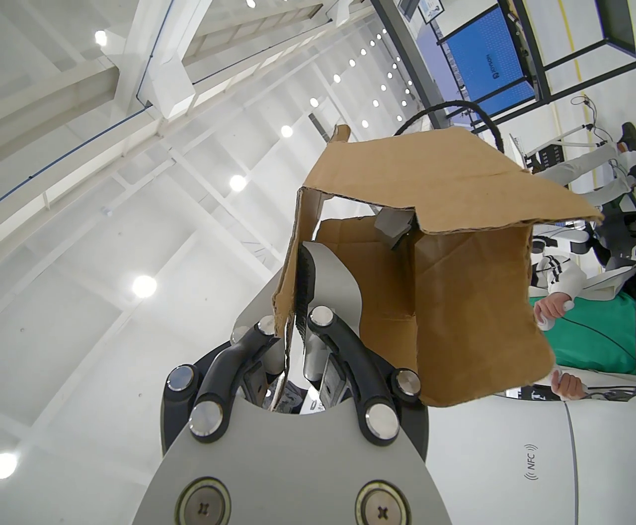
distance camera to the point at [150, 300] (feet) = 13
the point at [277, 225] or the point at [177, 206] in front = point at [177, 206]
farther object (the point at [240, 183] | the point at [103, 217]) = point at [240, 183]
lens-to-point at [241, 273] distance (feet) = 15
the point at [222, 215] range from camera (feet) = 15
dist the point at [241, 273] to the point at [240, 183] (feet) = 6
